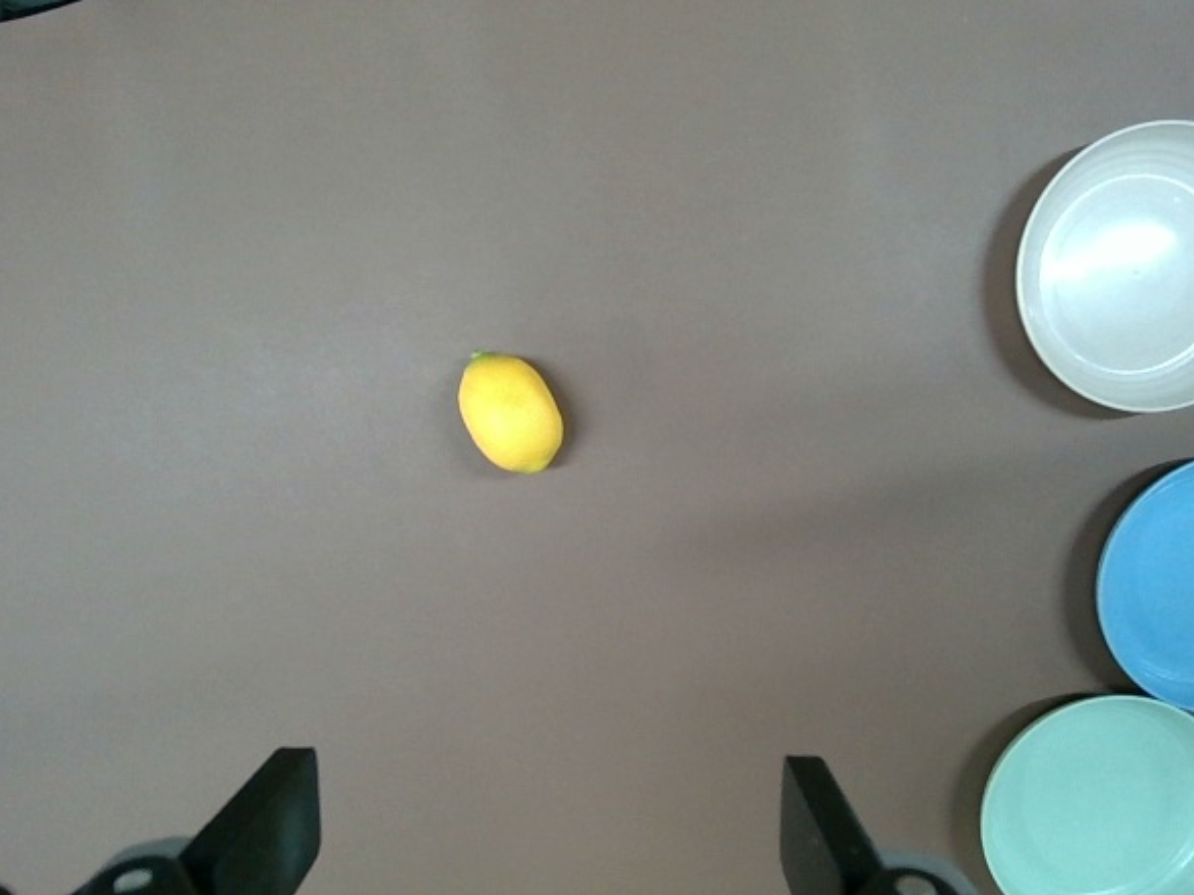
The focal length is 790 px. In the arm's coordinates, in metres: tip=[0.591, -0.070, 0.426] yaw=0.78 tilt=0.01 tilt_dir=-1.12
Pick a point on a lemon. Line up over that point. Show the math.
Lemon: at (505, 401)
Going straight down, the gripper lands at: (589, 525)
Gap right in the picture ≈ -0.052 m
Gap up in the picture ≈ 0.092 m
Picture right, in the arm's axes = (cos(yaw), sin(yaw)) = (cos(0.78), sin(0.78)) = (0.711, 0.703)
Picture up, in the arm's axes = (-sin(yaw), cos(yaw)) = (-0.703, 0.711)
Move = gap right * picture right + gap up * picture up = -0.052 * (0.711, 0.703) + 0.092 * (-0.703, 0.711) = (-0.102, 0.029) m
New position = tip + move = (0.591, -0.070) + (-0.102, 0.029) = (0.489, -0.041) m
Length of the move = sqrt((-0.102)^2 + 0.029^2) = 0.106 m
Lined up before moving (within 0.02 m)? 0.106 >= 0.02, so no
